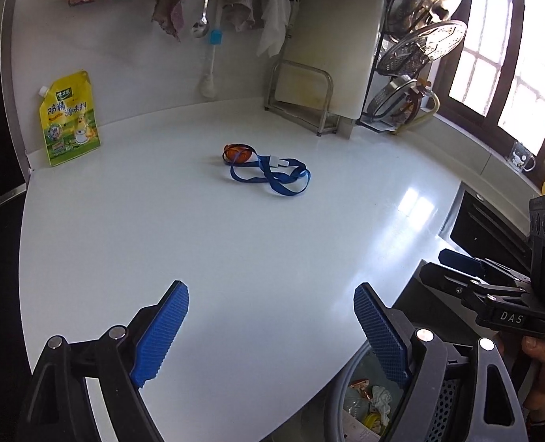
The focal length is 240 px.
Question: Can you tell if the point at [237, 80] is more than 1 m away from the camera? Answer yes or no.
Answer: No

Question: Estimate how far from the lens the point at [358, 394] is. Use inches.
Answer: 15.7 in

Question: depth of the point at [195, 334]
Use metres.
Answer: 0.191 m

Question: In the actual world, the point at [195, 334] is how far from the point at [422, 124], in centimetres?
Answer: 91.0 cm

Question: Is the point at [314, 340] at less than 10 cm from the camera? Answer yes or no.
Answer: No

